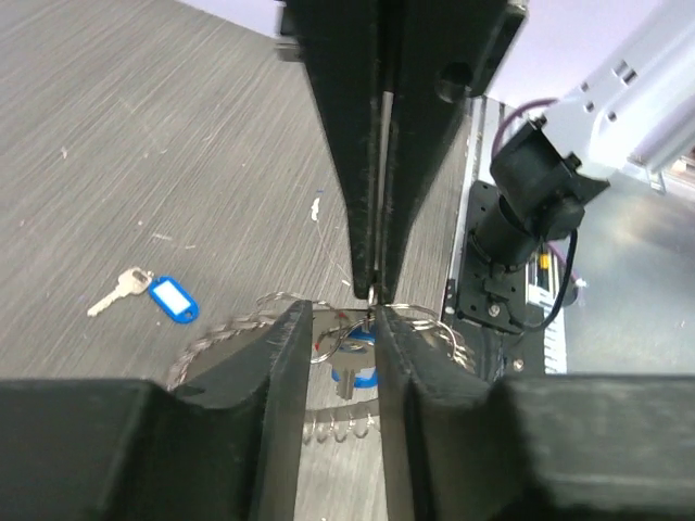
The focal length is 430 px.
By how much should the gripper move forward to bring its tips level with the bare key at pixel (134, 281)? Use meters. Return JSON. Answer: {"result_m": 0.127}
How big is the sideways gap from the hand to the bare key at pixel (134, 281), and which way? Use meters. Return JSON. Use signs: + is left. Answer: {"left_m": 0.174}
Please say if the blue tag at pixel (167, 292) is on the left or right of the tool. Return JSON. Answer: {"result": "left"}
